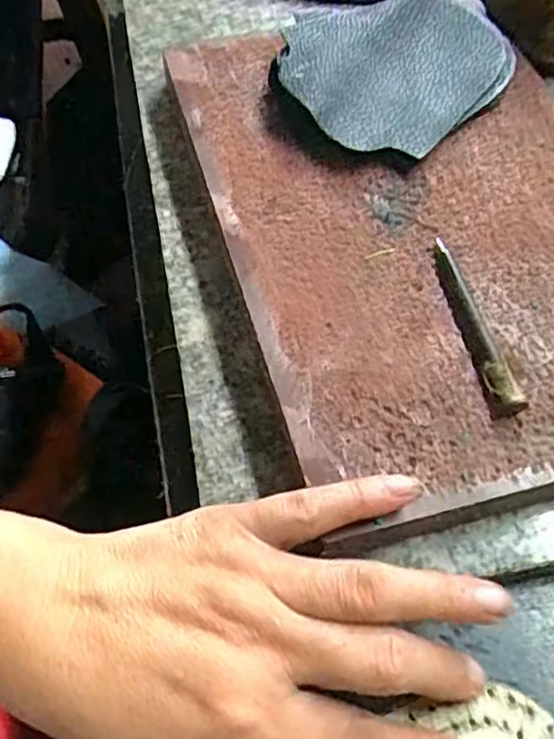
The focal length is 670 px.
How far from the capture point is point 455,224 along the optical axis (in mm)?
299

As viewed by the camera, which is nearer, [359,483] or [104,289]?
[359,483]

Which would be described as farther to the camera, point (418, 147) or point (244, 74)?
point (244, 74)

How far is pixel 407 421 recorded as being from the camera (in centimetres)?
24.5

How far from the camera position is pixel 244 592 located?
7.93 inches

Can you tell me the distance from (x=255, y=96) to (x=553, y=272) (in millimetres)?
169

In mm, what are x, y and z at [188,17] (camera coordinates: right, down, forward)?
(-54, -214, 411)

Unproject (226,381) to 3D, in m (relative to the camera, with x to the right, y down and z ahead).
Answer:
(-0.021, 0.005, 0.277)

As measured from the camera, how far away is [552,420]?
0.815ft

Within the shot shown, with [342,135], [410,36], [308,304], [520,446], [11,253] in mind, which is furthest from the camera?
[11,253]

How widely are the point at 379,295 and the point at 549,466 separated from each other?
0.303 feet

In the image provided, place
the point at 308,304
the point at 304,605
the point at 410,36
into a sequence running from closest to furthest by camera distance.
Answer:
the point at 304,605 < the point at 308,304 < the point at 410,36

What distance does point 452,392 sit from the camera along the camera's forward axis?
0.830 ft

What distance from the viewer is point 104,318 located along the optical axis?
60.2 centimetres

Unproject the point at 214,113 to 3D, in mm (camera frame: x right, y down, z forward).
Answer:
(-31, -126, 333)

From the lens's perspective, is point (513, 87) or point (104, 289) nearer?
point (513, 87)

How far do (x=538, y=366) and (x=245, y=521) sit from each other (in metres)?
0.128

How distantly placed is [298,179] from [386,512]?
16.5cm

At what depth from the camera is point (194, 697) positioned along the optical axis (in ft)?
0.612

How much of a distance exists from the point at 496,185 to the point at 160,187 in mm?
160

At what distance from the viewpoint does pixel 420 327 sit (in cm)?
26.7

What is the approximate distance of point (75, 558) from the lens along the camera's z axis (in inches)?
8.23

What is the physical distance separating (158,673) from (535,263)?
219 millimetres
